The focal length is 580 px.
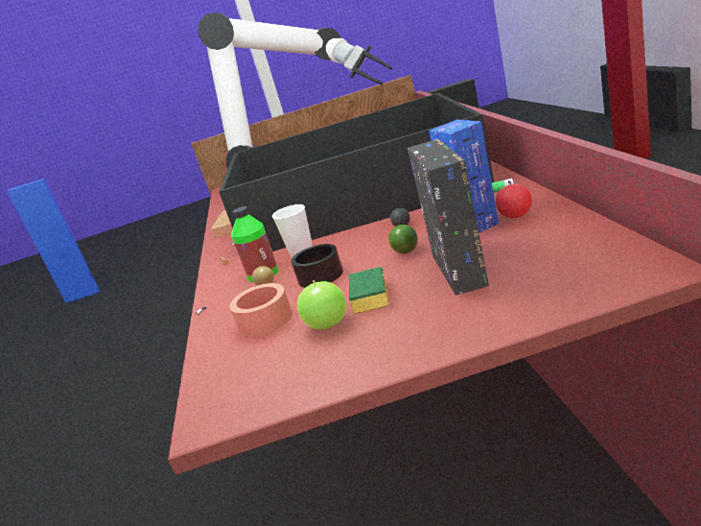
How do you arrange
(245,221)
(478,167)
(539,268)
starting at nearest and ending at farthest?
1. (539,268)
2. (478,167)
3. (245,221)

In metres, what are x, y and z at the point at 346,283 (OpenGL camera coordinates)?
(-0.007, -0.038, -1.086)

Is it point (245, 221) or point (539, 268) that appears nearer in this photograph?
point (539, 268)

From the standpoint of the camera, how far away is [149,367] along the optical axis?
2.427 meters

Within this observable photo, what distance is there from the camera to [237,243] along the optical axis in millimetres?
1175

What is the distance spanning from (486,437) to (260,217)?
0.849 m

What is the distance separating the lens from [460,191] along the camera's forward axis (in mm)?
872

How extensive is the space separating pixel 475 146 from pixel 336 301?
0.404 metres

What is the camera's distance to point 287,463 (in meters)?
1.682

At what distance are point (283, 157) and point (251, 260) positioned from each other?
553 millimetres

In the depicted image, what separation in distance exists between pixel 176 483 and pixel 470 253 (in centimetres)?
126.9

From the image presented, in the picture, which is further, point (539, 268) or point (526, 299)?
point (539, 268)

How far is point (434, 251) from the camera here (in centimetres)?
103.9

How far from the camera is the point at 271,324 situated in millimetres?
988

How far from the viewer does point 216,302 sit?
3.820 ft

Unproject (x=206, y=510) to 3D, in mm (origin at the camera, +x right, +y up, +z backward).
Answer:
(-397, -681, -1595)

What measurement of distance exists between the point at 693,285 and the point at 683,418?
1.195 feet

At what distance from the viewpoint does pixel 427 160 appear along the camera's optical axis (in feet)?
2.962

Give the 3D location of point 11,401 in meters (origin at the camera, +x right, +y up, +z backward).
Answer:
(-1.464, -0.597, -2.474)

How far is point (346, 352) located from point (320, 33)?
130.7 cm

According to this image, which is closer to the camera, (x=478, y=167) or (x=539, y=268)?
(x=539, y=268)

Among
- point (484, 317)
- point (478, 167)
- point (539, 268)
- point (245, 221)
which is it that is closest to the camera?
point (484, 317)

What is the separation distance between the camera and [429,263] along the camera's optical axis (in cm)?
107.0
